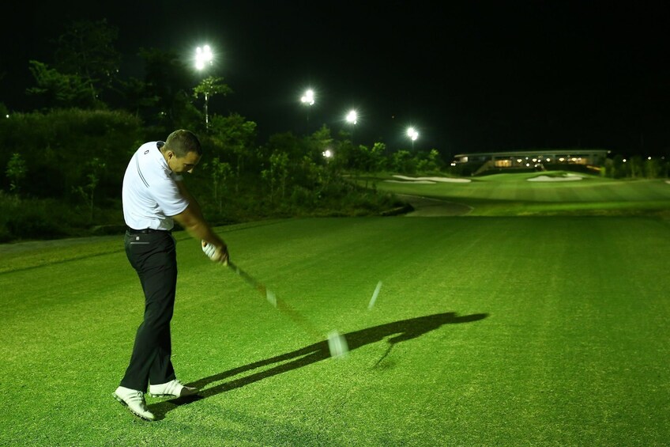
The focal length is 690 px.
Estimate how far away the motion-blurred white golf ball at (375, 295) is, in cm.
896.9
